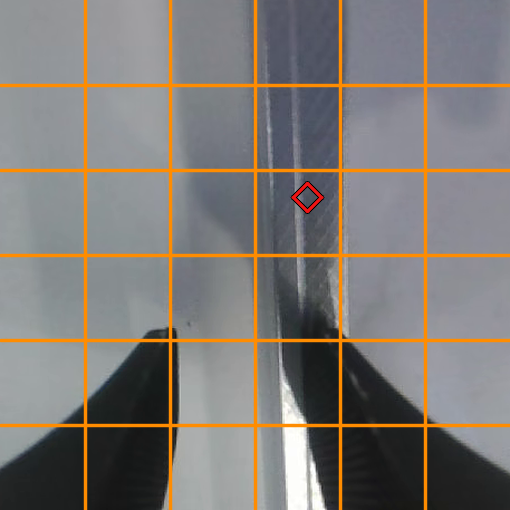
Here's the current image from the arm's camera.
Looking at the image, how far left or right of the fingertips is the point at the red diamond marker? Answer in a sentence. Taken left-right from the claw, the point at the red diamond marker is located 13 millimeters to the right.
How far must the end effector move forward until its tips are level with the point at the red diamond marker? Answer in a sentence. Counting only the direction the gripper points, the point at the red diamond marker is ahead of the jaw tips by 11 millimeters.
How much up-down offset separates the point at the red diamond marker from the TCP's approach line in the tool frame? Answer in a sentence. The up/down offset of the point at the red diamond marker from the tool axis, in the gripper frame, is 36 millimeters up.
